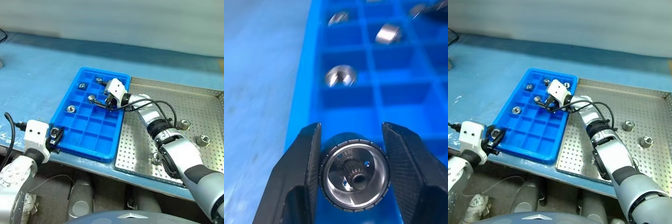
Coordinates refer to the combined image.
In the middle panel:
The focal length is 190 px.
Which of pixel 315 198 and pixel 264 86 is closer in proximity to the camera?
pixel 315 198

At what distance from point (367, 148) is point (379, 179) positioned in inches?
0.70

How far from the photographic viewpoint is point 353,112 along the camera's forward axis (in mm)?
169

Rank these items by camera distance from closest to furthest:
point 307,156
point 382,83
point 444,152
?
1. point 307,156
2. point 444,152
3. point 382,83

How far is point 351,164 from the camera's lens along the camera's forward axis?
0.297ft

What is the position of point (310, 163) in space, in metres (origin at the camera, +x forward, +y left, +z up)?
(0.070, 0.009, -0.020)

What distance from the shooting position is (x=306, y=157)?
0.228ft

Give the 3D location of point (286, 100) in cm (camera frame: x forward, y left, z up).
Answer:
(20.0, 5.4, 1.2)

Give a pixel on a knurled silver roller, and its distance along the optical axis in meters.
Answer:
(354, 177), 0.087 meters

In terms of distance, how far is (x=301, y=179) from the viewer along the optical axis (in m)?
0.062

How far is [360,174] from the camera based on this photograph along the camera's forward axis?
87 mm

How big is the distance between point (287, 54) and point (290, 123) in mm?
172

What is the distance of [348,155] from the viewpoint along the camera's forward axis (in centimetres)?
9.4

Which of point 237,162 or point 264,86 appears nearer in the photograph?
point 237,162

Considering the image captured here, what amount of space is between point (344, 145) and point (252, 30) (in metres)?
0.317

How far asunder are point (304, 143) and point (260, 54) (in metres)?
0.235

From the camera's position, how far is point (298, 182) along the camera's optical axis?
0.062 metres

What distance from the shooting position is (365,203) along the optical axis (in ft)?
0.304
